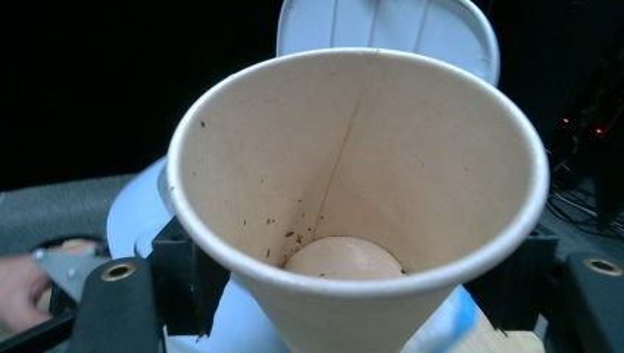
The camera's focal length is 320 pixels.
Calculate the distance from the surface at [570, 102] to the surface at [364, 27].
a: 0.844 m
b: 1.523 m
b
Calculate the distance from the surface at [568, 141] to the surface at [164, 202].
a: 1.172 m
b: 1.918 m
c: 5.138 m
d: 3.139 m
b
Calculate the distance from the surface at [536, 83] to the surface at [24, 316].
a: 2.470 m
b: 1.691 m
b
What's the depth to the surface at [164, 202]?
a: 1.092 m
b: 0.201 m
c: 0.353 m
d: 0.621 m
b
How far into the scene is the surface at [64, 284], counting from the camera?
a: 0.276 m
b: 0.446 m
a
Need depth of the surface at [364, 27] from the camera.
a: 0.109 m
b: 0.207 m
b
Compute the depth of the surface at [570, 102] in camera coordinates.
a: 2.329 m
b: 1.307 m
b
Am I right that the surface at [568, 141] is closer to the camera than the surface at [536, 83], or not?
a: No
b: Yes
a
